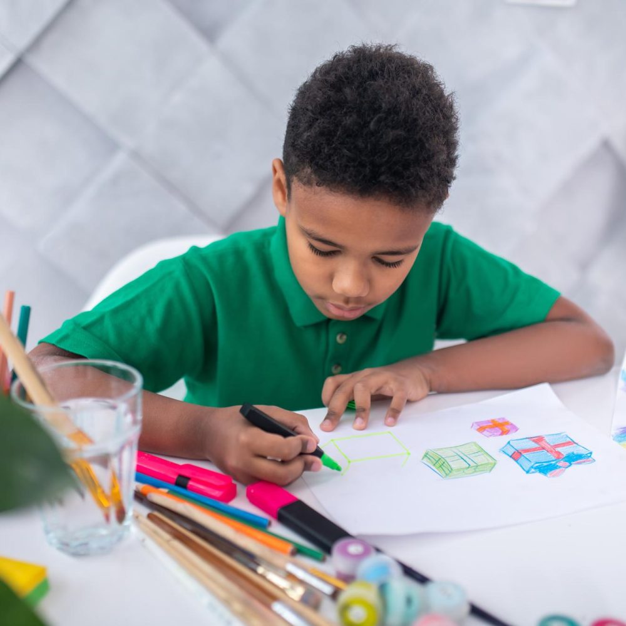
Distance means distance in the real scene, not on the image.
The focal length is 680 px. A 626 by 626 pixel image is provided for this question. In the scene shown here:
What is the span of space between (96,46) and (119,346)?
75 cm

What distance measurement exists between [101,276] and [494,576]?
1.07 metres

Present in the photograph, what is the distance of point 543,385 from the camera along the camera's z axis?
0.67 metres

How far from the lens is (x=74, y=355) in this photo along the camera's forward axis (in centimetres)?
62

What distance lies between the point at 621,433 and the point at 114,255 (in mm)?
988

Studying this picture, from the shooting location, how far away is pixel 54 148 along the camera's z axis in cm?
122

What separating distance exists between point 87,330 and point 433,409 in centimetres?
33

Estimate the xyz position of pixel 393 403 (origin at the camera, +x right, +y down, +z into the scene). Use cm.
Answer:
(7, 8, 60)

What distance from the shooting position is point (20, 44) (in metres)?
1.14

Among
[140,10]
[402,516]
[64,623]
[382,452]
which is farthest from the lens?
[140,10]

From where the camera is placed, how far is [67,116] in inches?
47.7

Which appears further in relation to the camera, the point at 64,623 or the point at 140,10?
the point at 140,10

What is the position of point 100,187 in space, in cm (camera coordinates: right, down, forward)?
(-39, -23, 125)

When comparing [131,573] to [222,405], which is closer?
[131,573]

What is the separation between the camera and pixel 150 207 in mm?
1285

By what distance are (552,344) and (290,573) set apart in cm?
47

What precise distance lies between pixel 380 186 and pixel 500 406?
0.76ft

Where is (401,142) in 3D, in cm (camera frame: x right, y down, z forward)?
(7, -14, 57)

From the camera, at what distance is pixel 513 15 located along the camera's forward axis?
135 cm

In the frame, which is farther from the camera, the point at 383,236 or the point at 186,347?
the point at 186,347

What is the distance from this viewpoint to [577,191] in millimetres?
1539

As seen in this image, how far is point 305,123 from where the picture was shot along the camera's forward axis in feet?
1.98

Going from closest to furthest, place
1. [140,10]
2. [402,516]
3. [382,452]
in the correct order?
[402,516]
[382,452]
[140,10]
